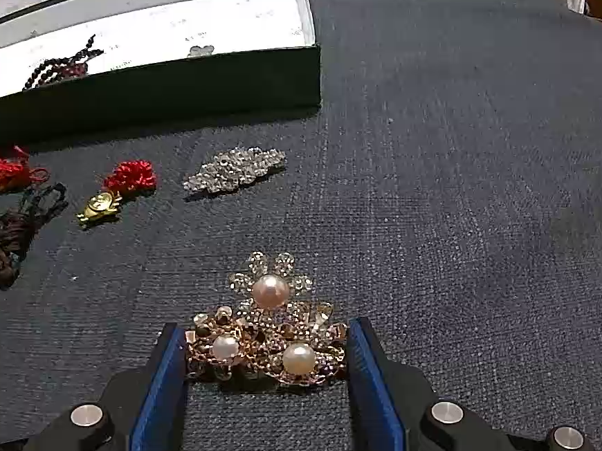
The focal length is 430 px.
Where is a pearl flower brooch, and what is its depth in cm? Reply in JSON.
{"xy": [282, 337], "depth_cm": 11.9}
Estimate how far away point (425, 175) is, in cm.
17.2
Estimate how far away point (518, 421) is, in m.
0.10
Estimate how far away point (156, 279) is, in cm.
15.2
